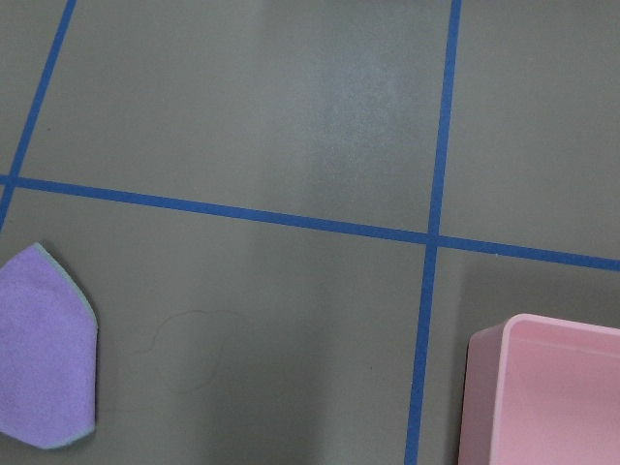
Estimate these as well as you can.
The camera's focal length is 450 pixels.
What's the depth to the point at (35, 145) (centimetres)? 43.7
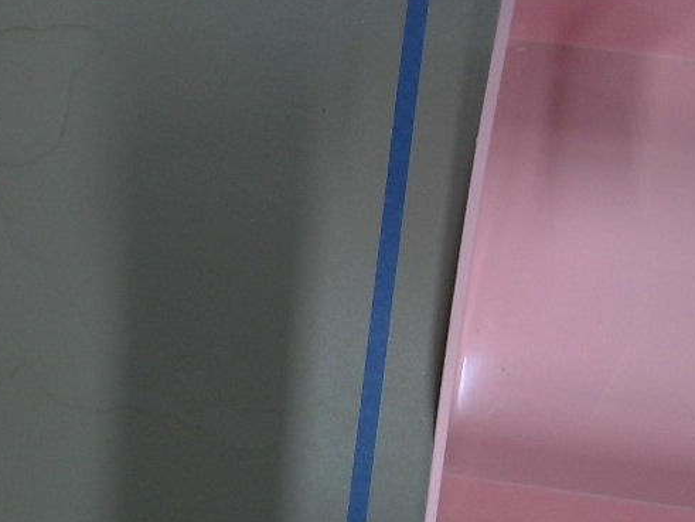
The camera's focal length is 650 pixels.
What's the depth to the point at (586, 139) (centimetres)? 30.7
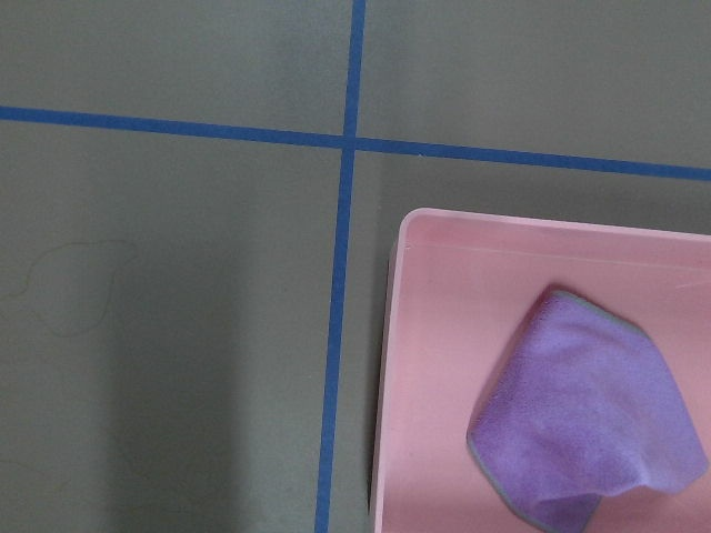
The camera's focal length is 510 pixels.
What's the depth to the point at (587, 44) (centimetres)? 41.8
